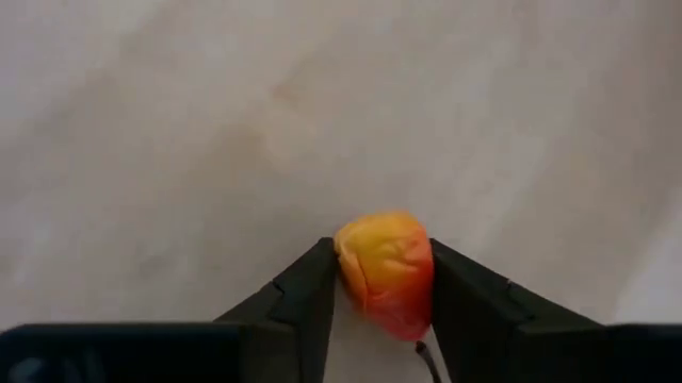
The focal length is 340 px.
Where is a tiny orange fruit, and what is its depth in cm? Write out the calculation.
Pixel: (386, 270)
Opposite edges: (374, 214), (407, 341)
Apparent size = √((407 - 374)² + (341 - 214)²) = 131 px
Real size ≈ 3.7 cm
Depth = focal length × real size / apparent size = 340 × 3.7 / 131 = 9.6 cm
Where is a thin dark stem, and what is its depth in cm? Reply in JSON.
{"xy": [423, 356], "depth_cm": 10.6}
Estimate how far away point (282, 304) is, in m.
0.063
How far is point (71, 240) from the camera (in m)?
0.100
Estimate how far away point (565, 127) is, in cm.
13.5
